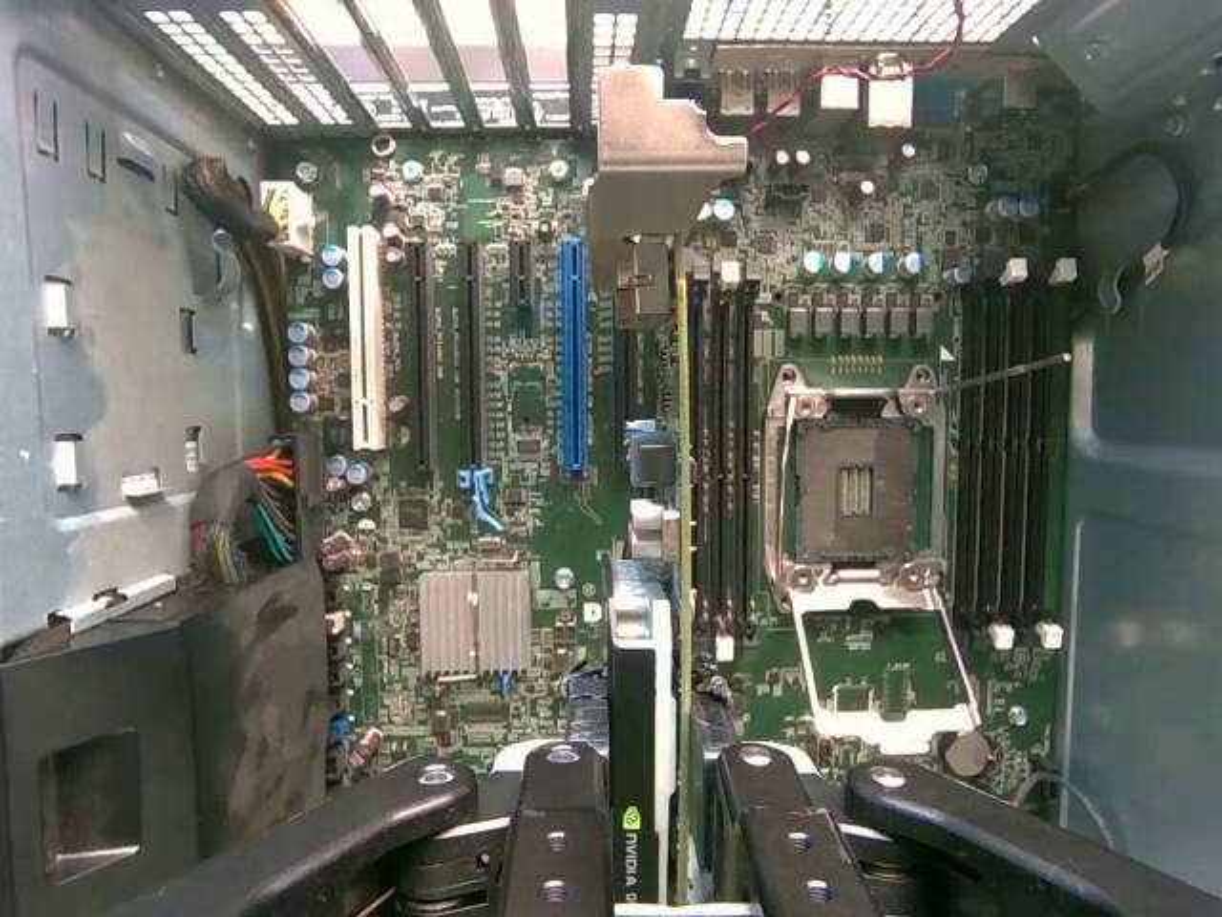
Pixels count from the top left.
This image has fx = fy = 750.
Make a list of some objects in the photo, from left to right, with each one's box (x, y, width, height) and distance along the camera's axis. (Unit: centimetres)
1. multicolored wire bundle: [191, 445, 105, 140], 25.1 cm
2. green computer motherboard: [279, 88, 796, 705], 29.9 cm
3. white expansion slot: [348, 225, 40, 226], 29.2 cm
4. black memory slot: [405, 243, 32, 229], 29.9 cm
5. silver metal heatsink: [418, 569, 115, 107], 30.7 cm
6. black memory slot: [456, 243, 29, 225], 30.2 cm
7. black memory slot: [508, 241, 27, 95], 29.7 cm
8. blue expansion slot: [561, 239, 27, 237], 29.5 cm
9. black memory slot: [693, 279, 29, 353], 29.4 cm
10. black memory slot: [705, 279, 28, 355], 29.7 cm
11. black memory slot: [953, 290, 23, 333], 30.9 cm
12. black memory slot: [966, 290, 23, 327], 30.8 cm
13. black memory slot: [981, 287, 25, 332], 30.3 cm
14. black memory slot: [993, 288, 21, 331], 30.7 cm

